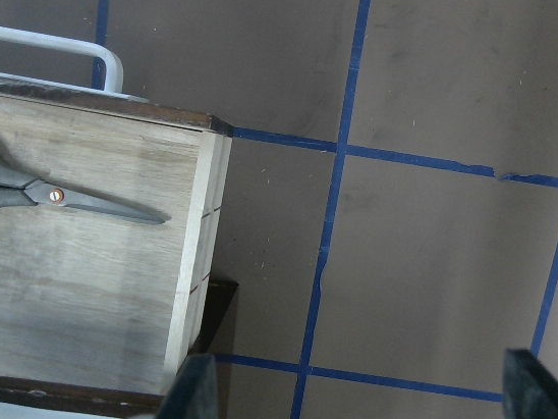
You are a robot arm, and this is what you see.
Along the viewing direction, how far away is the handle at (7, 35)?
[A] 313 millimetres [B] 631 millimetres [C] 220 millimetres [D] 444 millimetres
[A] 313 millimetres
How far is the small grey-handled scissors at (16, 188) from where the picture was taken?
[A] 909 millimetres [B] 563 millimetres [C] 349 millimetres
[C] 349 millimetres
Figure out whether the small grey-handled scissors at (16, 188) lies left or right of the hand.
[A] right [B] left
[B] left
Tell me whether the handle at (7, 35) sits left of the fingers.
[A] Yes [B] No
[A] Yes
